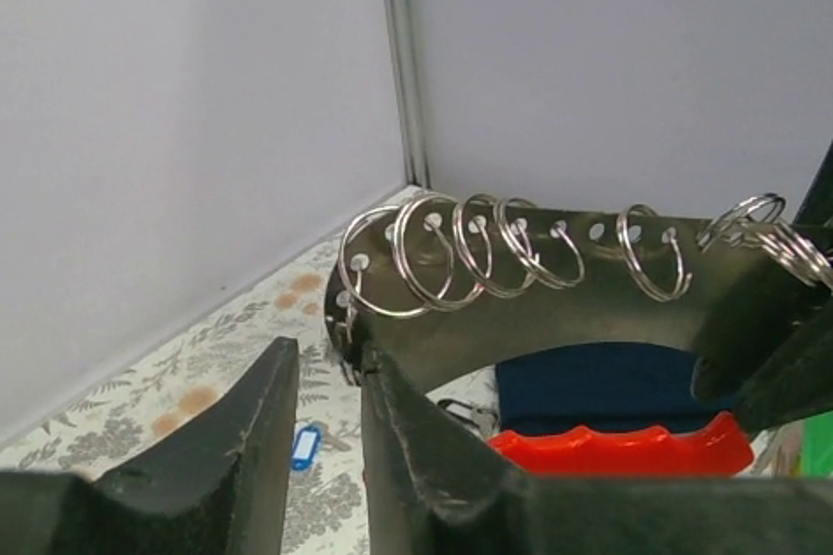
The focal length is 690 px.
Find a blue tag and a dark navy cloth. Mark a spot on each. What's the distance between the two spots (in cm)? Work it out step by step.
Blue tag: at (307, 437), depth ≈ 63.8 cm
Dark navy cloth: at (597, 384), depth ≈ 60.5 cm
Difference across the image ≈ 26.4 cm
Depth difference = 63.8 − 60.5 = 3.3 cm
Total distance = √(difference across the image² + depth difference²) = √(26.4² + 3.3²) = 26.6 cm
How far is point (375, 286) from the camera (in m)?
0.141
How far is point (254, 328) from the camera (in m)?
0.797
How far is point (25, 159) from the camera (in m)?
0.656
